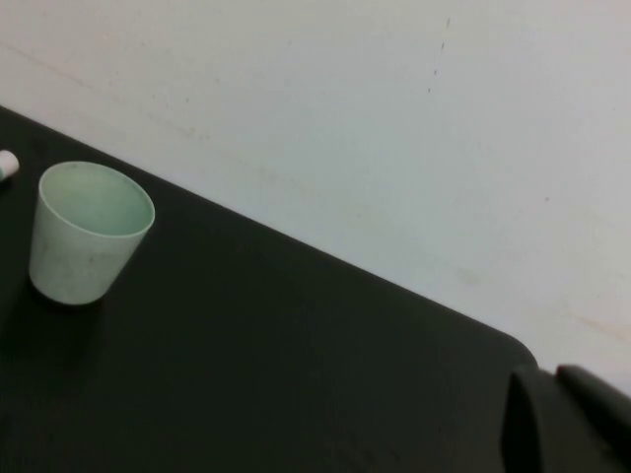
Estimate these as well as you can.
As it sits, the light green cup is 0.086 m tall.
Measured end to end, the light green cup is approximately 0.104 m.
